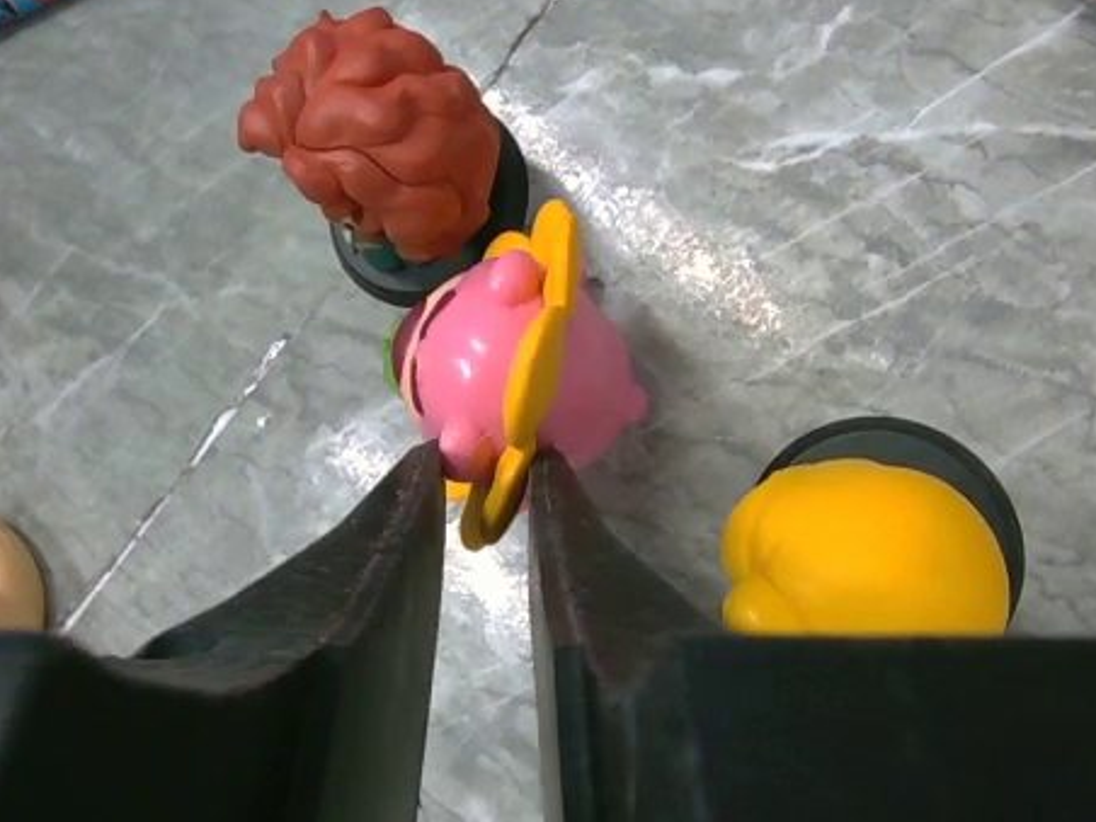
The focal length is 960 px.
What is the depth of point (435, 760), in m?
0.191
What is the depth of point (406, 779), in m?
0.110
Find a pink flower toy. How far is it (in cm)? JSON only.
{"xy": [512, 369], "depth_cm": 13.2}
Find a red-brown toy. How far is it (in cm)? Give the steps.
Pixel: (379, 129)
Opposite edges: (320, 206), (470, 80)
Apparent size = sqrt((470 - 320)^2 + (206 - 80)^2) = 196 px
Real size ≈ 3.3 cm
Distance from the camera = focal length * real size / apparent size = 960 * 3.3 / 196 = 16.2 cm
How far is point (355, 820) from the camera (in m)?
0.079
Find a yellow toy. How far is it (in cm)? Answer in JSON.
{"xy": [878, 529], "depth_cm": 12.1}
